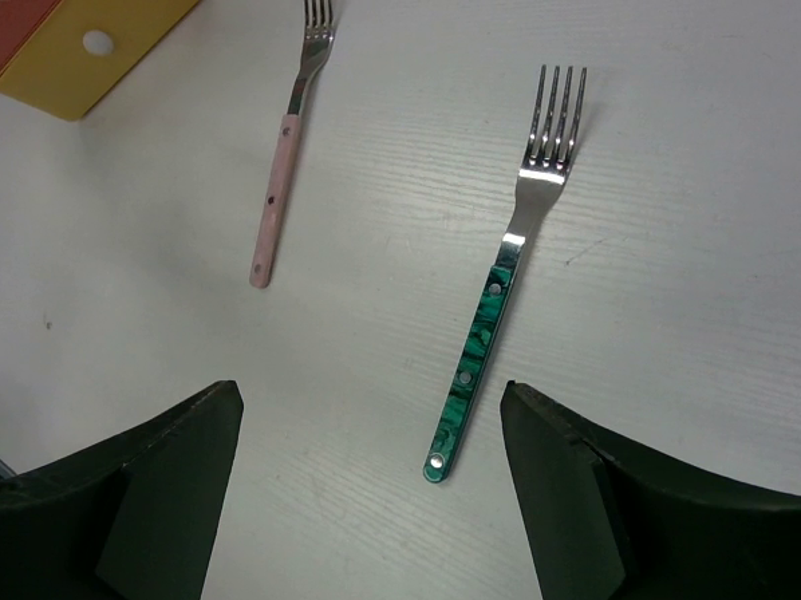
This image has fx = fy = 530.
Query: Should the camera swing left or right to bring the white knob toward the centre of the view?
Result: left
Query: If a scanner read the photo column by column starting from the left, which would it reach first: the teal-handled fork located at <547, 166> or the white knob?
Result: the white knob
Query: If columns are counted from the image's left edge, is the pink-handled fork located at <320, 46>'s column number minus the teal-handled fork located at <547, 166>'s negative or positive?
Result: negative
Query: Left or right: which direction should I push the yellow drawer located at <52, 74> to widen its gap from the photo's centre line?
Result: left
